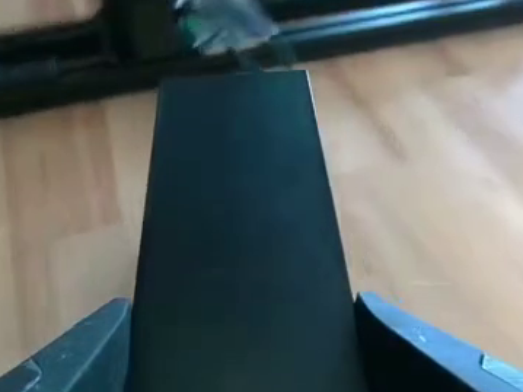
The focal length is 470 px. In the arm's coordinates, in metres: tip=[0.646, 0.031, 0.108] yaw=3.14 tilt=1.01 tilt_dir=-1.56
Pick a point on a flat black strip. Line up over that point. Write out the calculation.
Flat black strip: pixel (236, 196)
Where the gripper would land: (247, 320)
Gap right in the image ~ -0.001 m
Gap up in the image ~ 0.030 m
Image right, in the arm's axes = (cos(yaw), sin(yaw)) = (cos(3.14), sin(3.14)) = (-1.000, 0.002)
Image up, in the arm's axes = (-sin(yaw), cos(yaw)) = (-0.002, -1.000)
Move = gap right * image right + gap up * image up = -0.001 * (-1.000, 0.002) + 0.030 * (-0.002, -1.000) = (0.001, -0.030) m
Target = tip + move = (0.646, 0.031) + (0.001, -0.030) = (0.647, 0.001) m
Distance to move = sqrt(0.001**2 + (-0.030)**2) = 0.030 m
Already lined up (within 0.02 m)? 0.030 >= 0.02, so no
